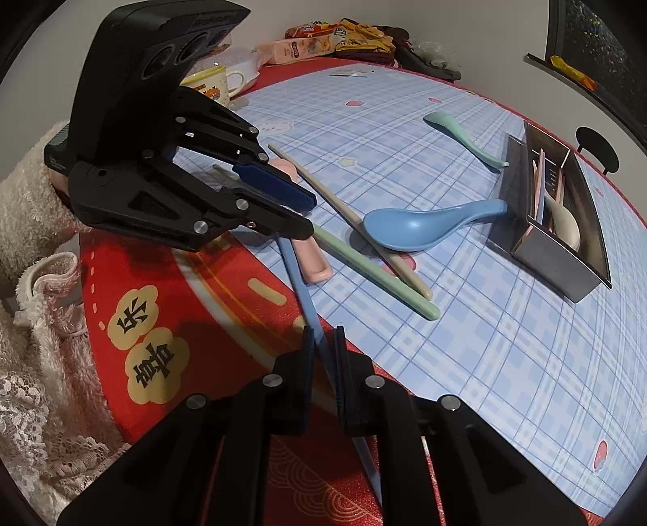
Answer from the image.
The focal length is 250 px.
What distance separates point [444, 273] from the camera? Point [444, 273] has a depth from the camera of 14.9 cm.
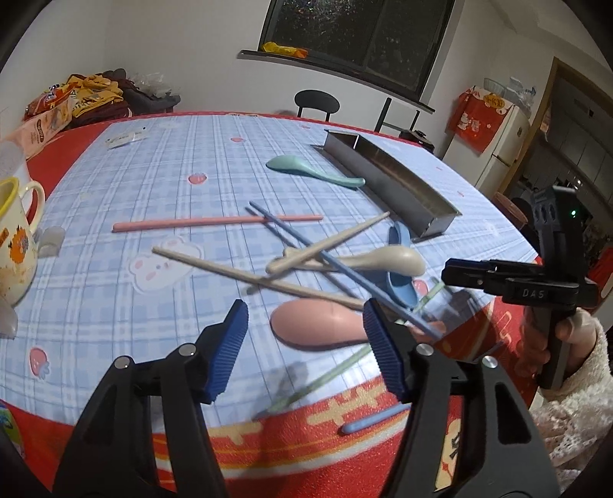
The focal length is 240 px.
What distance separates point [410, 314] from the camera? Point [410, 314] has a depth from the camera of 17.5 cm.
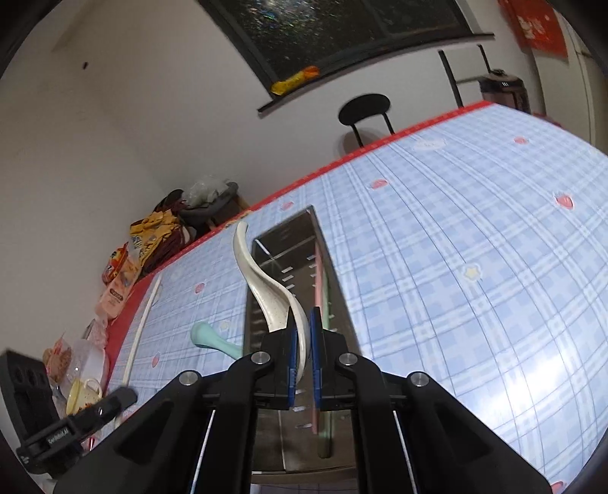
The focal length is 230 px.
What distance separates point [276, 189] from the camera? Point [276, 189] has a depth from the camera of 126.8 cm.
